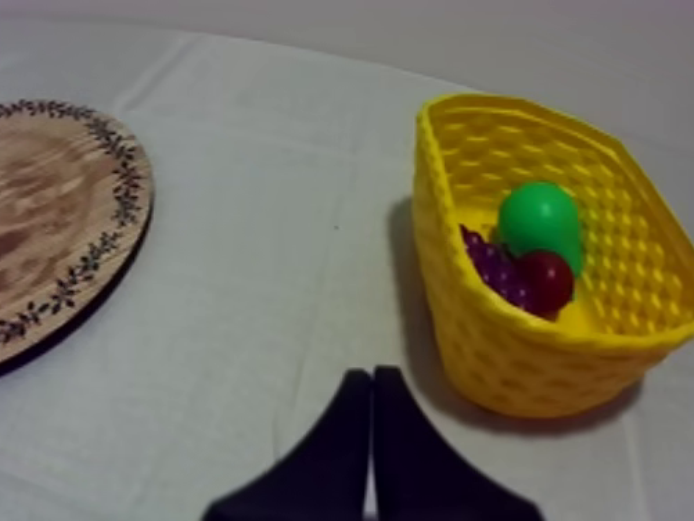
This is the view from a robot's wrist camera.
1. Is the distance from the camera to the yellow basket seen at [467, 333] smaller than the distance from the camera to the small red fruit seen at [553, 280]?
yes
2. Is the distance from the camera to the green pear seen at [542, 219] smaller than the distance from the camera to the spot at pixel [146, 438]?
no
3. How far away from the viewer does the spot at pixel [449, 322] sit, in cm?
Its depth is about 27.7 cm.
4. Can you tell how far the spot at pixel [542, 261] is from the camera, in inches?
Its depth is about 13.6 in.
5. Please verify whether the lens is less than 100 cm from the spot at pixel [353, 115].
yes
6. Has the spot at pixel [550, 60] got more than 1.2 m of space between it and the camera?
no
